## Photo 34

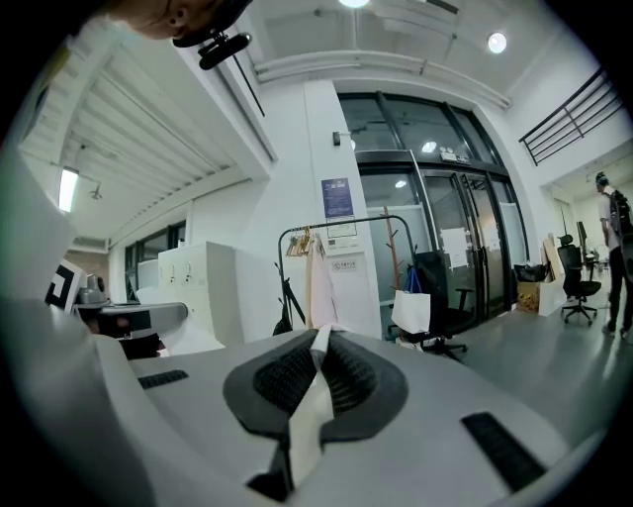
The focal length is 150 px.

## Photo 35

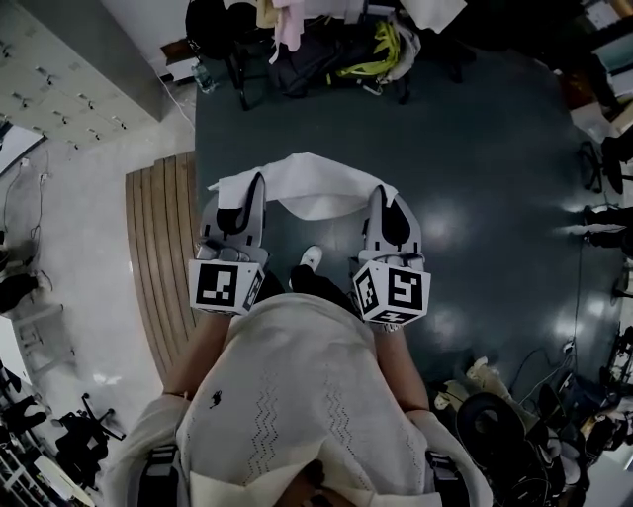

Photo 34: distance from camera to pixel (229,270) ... 1.5 m
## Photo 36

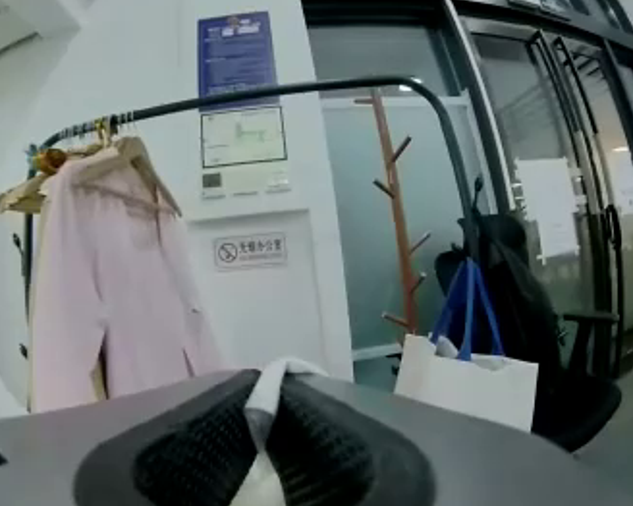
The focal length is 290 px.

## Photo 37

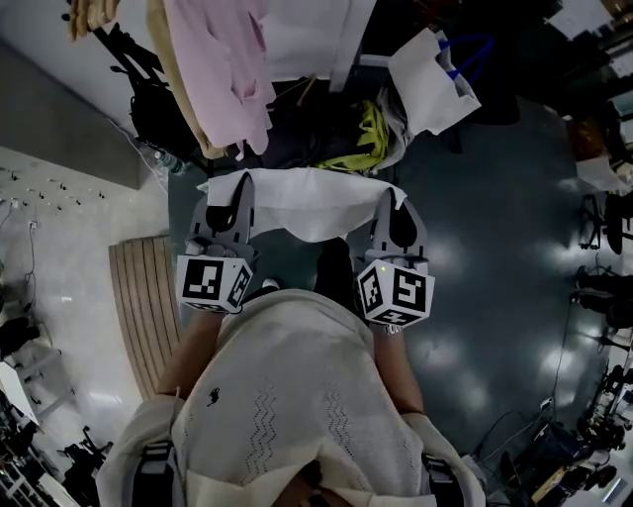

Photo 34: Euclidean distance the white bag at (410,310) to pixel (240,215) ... 2.0 m
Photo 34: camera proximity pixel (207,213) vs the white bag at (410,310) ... the white bag at (410,310)
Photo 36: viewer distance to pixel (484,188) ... 1.5 m
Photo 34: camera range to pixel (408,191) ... 2.0 m
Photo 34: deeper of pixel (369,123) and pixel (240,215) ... pixel (369,123)
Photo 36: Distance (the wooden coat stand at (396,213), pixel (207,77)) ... 0.8 m
